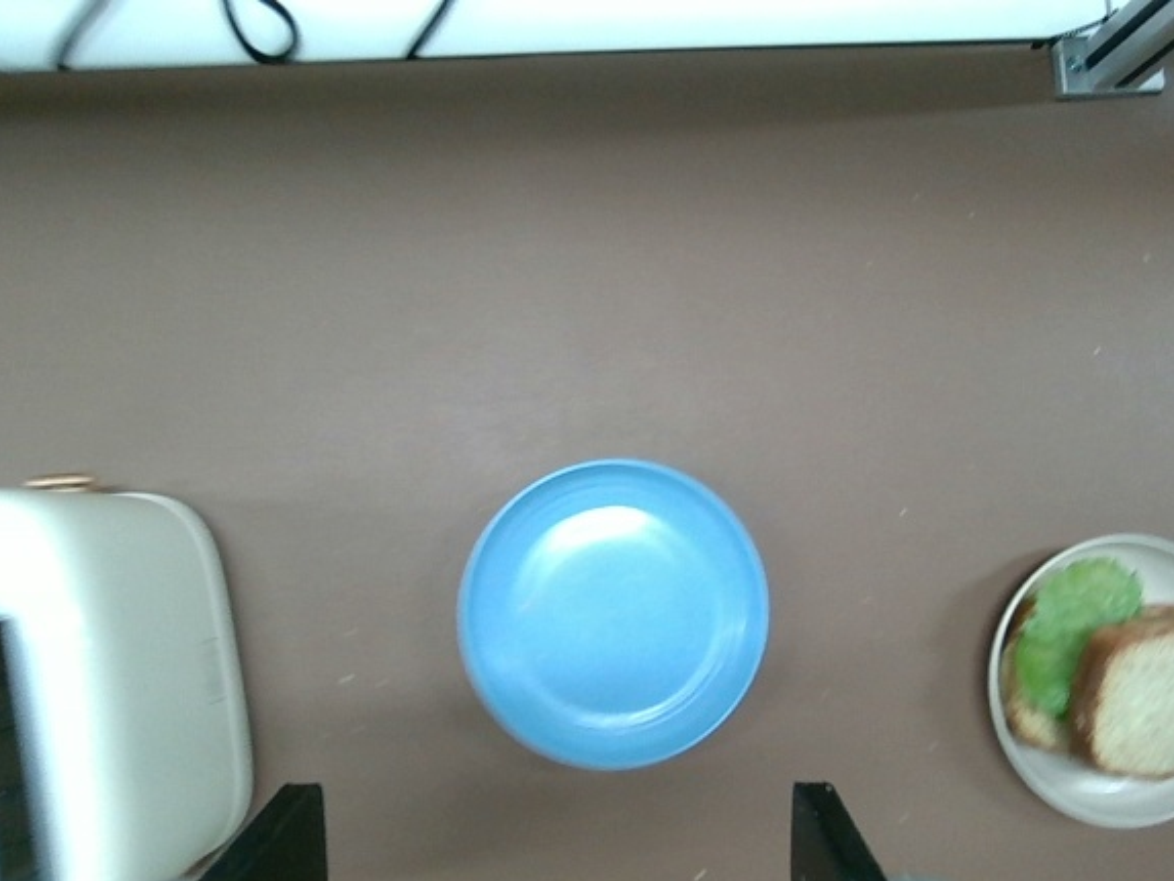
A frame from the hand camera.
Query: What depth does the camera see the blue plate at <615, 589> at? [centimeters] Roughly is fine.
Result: About 53 cm
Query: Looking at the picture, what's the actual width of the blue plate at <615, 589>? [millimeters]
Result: About 200 mm
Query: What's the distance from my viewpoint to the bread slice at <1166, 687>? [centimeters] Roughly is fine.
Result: About 51 cm
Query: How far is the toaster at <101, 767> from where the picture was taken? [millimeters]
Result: About 357 mm
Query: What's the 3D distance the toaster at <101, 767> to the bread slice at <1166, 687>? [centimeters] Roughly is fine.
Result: About 61 cm
